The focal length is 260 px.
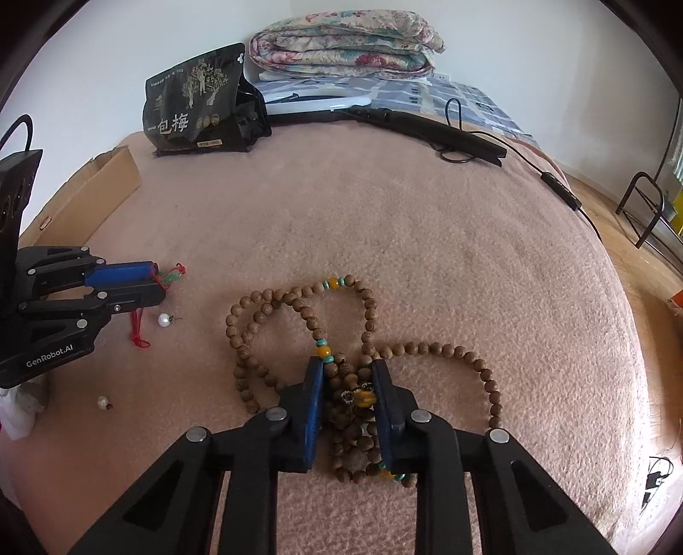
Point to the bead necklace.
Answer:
(273,299)

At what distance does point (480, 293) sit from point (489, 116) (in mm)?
660

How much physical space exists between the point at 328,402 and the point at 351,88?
0.809 meters

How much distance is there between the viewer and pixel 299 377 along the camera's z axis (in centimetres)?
12.2

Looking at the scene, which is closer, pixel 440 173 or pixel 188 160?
pixel 440 173

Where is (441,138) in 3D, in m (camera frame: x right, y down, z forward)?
(0.125, -0.202, 0.274)

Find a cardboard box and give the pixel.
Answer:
(94, 188)

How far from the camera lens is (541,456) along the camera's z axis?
0.089m

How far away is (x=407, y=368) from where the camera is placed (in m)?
0.122

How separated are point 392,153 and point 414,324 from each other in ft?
0.704

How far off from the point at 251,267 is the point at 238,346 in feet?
0.191

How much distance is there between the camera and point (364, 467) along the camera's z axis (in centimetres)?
9.7

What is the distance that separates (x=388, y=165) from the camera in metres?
0.242

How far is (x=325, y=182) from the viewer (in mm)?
220

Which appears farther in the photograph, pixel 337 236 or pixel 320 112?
pixel 320 112

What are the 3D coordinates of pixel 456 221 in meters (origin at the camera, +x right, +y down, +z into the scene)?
(0.089, -0.060, 0.188)

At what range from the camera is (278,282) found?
0.508 ft

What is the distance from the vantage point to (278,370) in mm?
123

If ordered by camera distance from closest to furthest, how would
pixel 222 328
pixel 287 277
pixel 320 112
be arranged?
pixel 222 328, pixel 287 277, pixel 320 112

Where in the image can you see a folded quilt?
(346, 45)
